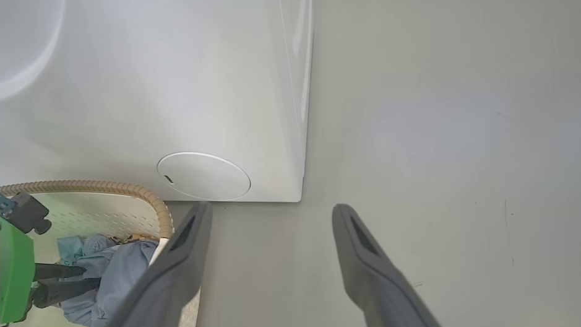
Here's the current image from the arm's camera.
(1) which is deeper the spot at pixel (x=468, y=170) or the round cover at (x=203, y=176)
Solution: spot at pixel (x=468, y=170)
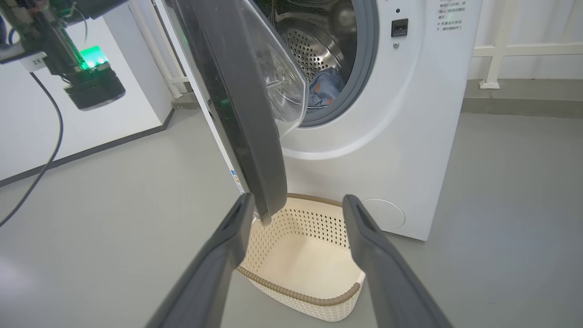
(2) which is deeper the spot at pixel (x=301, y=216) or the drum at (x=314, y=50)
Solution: drum at (x=314, y=50)
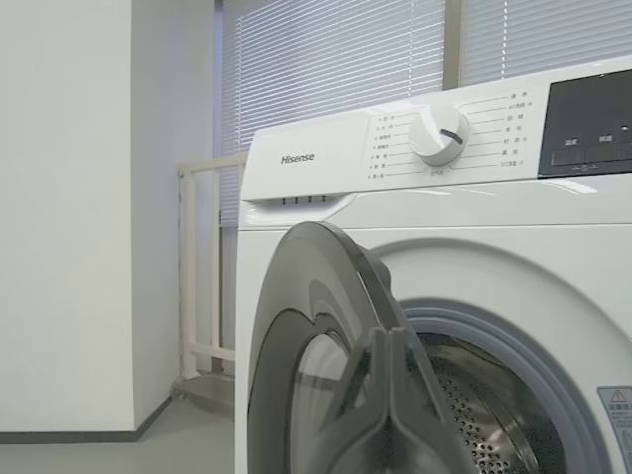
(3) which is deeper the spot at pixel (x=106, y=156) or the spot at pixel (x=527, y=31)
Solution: spot at pixel (x=106, y=156)
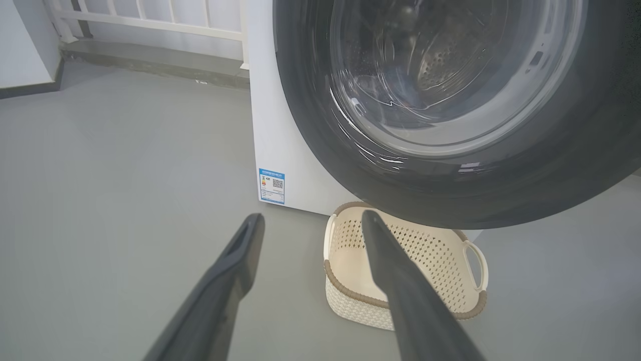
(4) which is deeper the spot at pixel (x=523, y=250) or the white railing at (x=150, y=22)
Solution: white railing at (x=150, y=22)
